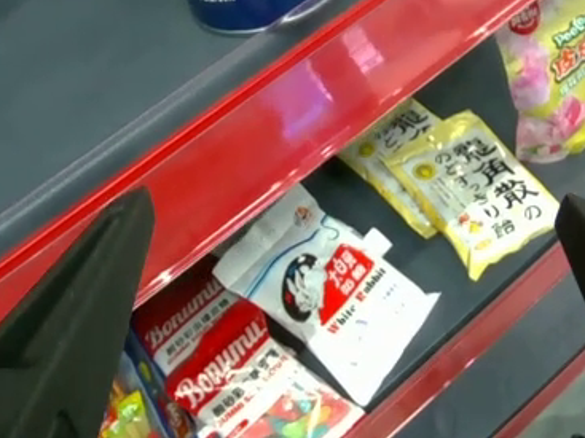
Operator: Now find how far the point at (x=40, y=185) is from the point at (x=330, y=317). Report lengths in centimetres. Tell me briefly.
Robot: approx 39.5 centimetres
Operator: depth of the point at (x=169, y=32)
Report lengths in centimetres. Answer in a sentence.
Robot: The point at (x=169, y=32) sits about 21.2 centimetres away.
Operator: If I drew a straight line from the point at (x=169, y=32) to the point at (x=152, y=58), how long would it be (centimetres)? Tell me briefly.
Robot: About 1.5 centimetres, straight-line.
